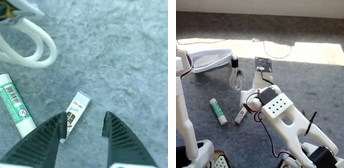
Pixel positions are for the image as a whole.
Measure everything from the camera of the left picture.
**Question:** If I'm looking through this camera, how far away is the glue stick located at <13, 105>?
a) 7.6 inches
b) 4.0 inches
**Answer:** a

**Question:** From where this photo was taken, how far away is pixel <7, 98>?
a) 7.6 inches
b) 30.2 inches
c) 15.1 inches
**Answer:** a

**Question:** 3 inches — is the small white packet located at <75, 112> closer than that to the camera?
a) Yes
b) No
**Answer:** b

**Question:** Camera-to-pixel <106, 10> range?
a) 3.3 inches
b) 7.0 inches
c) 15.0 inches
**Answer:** b

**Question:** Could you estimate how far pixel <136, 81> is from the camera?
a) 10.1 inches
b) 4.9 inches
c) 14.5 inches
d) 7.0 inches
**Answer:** d

